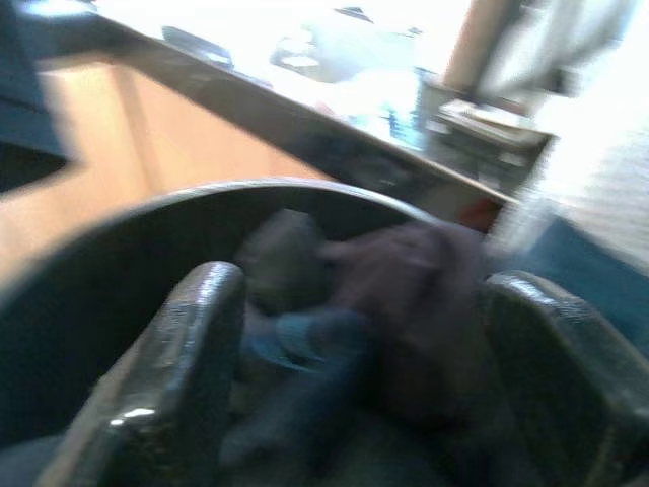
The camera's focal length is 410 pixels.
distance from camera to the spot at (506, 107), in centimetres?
49.8 cm
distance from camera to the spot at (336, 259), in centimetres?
23.3 cm
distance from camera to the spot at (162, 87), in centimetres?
100.3 cm
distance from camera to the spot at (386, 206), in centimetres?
31.2 cm
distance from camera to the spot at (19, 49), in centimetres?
24.1 cm
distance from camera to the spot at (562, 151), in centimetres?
31.3 cm
